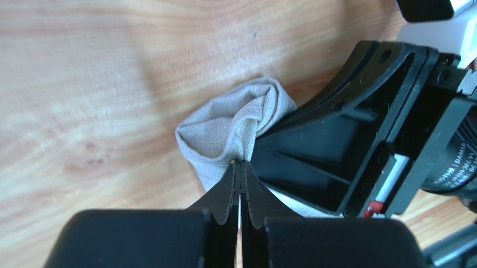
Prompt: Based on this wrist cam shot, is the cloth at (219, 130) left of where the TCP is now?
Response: Yes

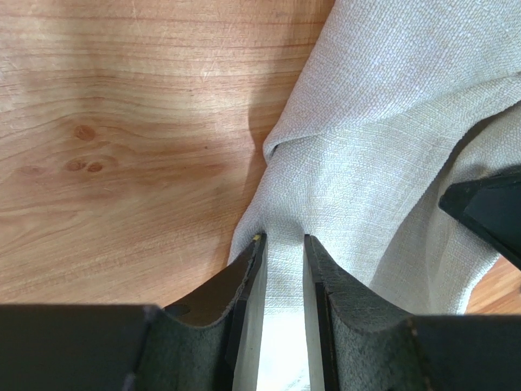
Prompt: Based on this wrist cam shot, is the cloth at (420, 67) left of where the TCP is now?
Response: No

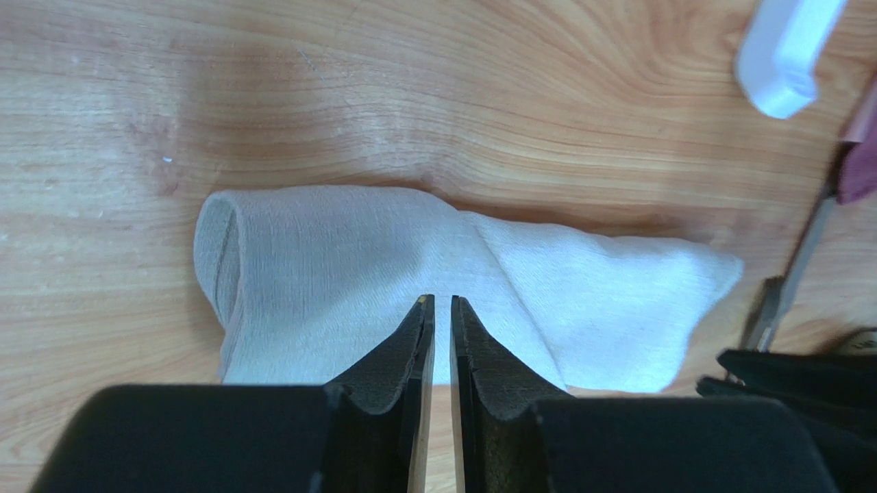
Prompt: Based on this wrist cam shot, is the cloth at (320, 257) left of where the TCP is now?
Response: Yes

